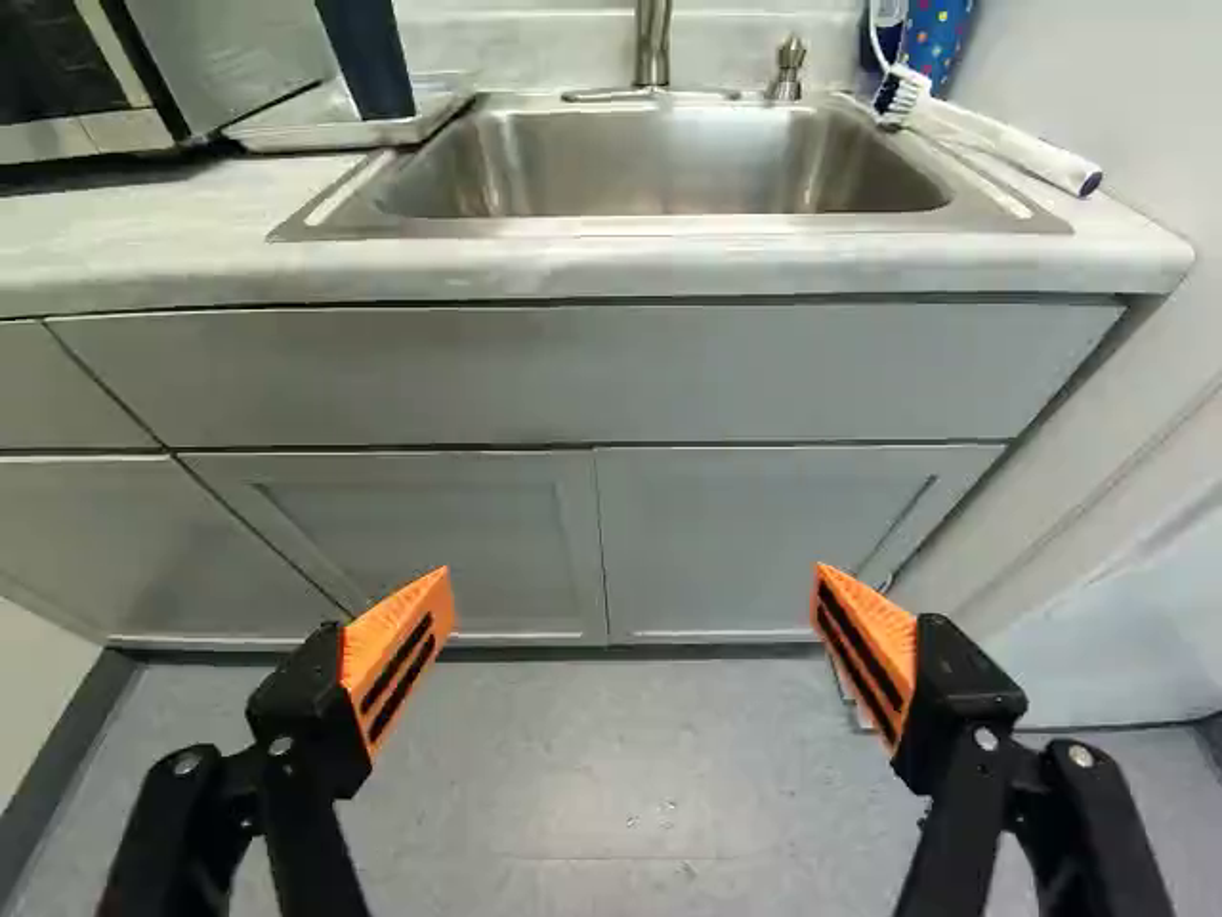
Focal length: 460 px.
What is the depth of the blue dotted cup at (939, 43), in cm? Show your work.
Real span ≈ 7.4 cm
Edges: (903, 37), (963, 48)
Apparent span = sqrt((963 - 903)^2 + (48 - 37)^2) = 61 px
Depth = focal length * real span / apparent span = 460 * 7.4 / 61 = 55.8 cm
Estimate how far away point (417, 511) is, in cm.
57.1
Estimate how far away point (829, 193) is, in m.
0.615
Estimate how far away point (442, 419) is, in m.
0.448
